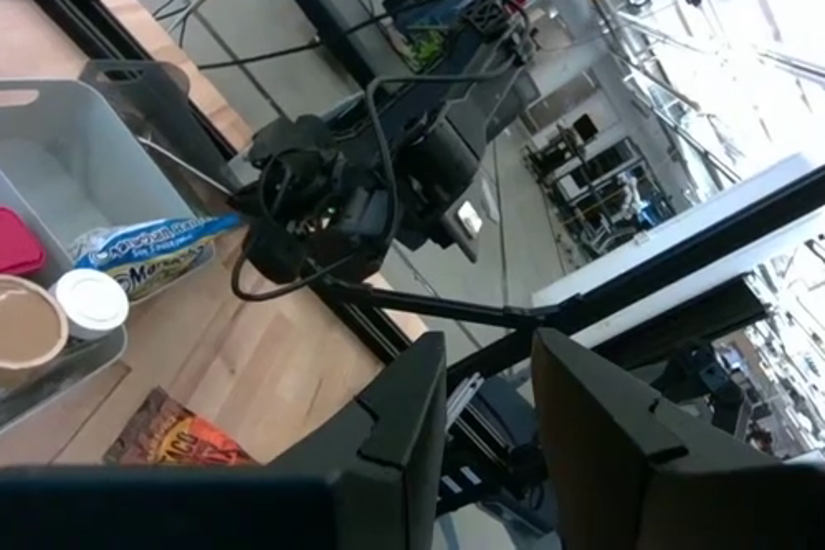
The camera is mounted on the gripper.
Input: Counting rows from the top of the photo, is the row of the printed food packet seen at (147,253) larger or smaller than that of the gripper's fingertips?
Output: smaller
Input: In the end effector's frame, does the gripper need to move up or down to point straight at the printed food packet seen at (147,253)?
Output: down
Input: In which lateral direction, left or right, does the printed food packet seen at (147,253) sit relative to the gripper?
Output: left
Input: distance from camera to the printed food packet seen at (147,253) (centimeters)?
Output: 39.3 cm
